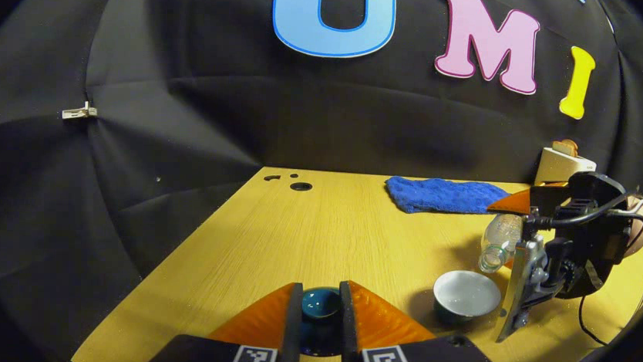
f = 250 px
**Question:** Do you have the worktop in sight?
**Answer:** Yep.

**Question:** The spot at pixel (x=317, y=109): less than 30 centimeters from camera?
**Answer:** Nope.

**Question:** what is distance of the spot at pixel (x=476, y=158) to the camera
Roughly is fine.
**Answer:** 63 centimeters from the camera.

